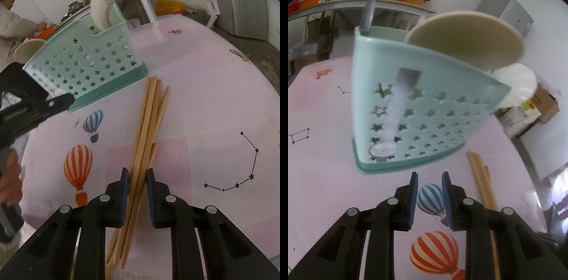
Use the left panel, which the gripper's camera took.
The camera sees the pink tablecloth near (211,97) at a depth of 14.2 cm.
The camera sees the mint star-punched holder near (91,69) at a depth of 17.2 cm.
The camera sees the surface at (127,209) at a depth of 11.1 cm.
